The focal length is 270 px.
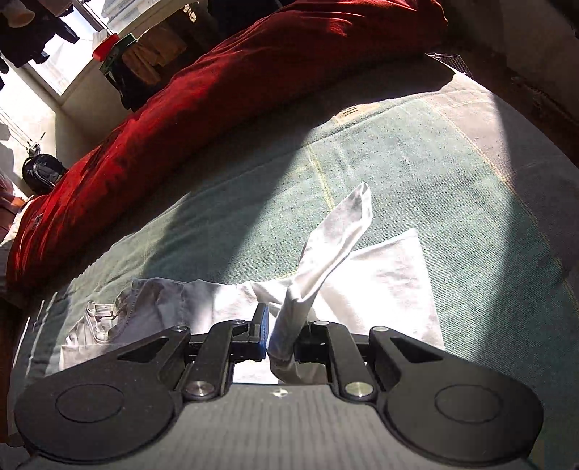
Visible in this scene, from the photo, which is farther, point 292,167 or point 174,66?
point 174,66

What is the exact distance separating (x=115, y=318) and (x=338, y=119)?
1.567 feet

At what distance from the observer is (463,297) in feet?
0.594

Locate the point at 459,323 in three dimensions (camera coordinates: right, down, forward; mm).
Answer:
(142, 60, 173)

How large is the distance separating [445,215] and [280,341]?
208mm

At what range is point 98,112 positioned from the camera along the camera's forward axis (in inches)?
69.98

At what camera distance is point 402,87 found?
345 millimetres

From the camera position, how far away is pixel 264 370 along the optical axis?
218mm

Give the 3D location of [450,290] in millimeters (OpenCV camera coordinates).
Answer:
(141, 35, 189)

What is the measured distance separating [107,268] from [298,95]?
1.681ft

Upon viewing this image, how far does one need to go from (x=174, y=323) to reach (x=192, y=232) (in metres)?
0.143

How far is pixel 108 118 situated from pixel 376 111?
8.006 feet

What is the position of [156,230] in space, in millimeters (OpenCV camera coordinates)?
(-219, -33, 444)

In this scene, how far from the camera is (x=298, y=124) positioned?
0.403m

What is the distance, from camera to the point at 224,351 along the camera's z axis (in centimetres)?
7.5

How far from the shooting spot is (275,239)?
30.2 centimetres

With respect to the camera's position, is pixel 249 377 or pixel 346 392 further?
pixel 249 377

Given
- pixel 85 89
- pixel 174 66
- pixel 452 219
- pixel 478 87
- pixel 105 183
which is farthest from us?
pixel 85 89

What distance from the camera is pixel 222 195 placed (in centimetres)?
39.2

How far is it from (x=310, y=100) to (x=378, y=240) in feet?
1.049

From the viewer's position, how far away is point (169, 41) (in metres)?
1.076

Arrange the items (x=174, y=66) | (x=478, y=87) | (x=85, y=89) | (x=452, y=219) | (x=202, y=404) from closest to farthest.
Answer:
(x=202, y=404) < (x=452, y=219) < (x=478, y=87) < (x=174, y=66) < (x=85, y=89)

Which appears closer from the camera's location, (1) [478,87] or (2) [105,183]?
(1) [478,87]
